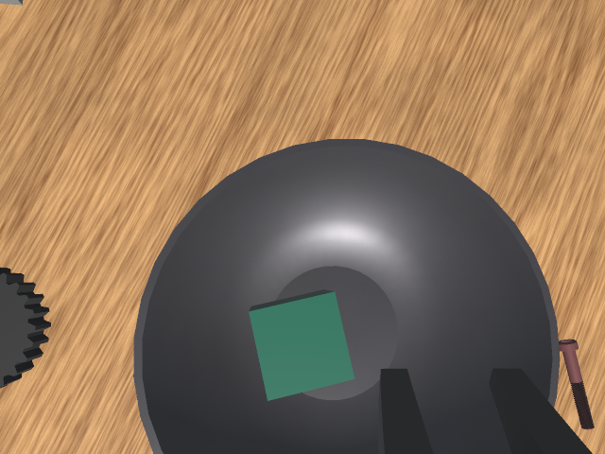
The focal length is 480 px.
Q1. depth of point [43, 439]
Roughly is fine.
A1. Close to 22 centimeters.

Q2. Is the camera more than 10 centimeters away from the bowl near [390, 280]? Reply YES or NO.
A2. YES.

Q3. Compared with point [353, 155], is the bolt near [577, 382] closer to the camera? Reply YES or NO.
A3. NO.

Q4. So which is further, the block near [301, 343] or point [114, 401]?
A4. It would be point [114, 401].

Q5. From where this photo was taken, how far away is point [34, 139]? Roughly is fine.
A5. The depth is 23 centimeters.

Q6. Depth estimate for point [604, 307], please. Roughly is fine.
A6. The depth is 25 centimeters.

